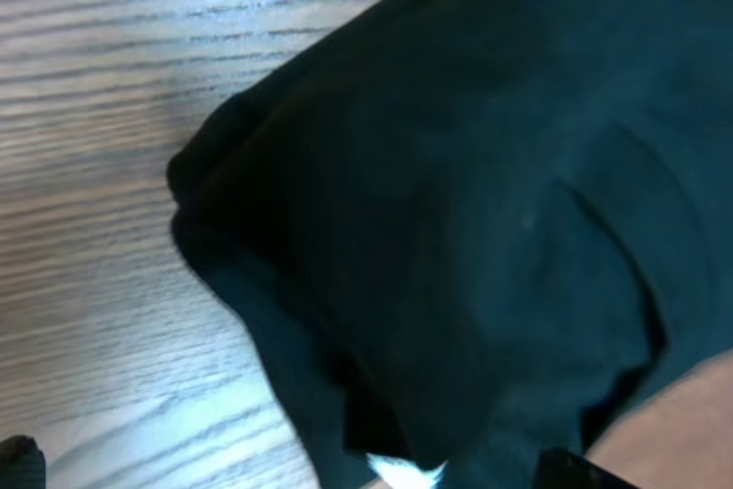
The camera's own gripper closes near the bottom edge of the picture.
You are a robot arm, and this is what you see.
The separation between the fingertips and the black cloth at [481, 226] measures one hundred twenty-nine millimetres.
